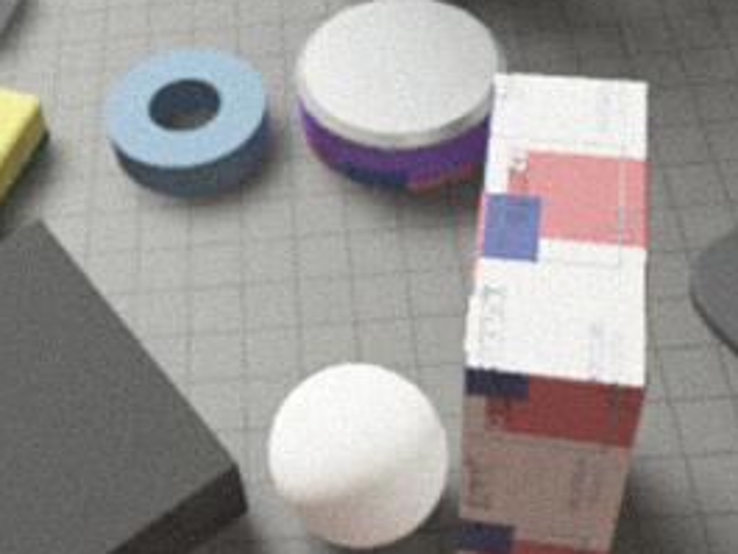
Does the gap between the lens and the box @ (552,363) exceed 200 mm? Answer yes or no.
yes
Report the depth value at the can @ (399,93). Use millimetres. No need to be exact.
505 mm
Camera-to-spot at (583,544) range? Use millimetres. No need to be exact.
335 mm
Which of these two is further from the camera: the spot at (552,196), the spot at (132,449)?
the spot at (132,449)
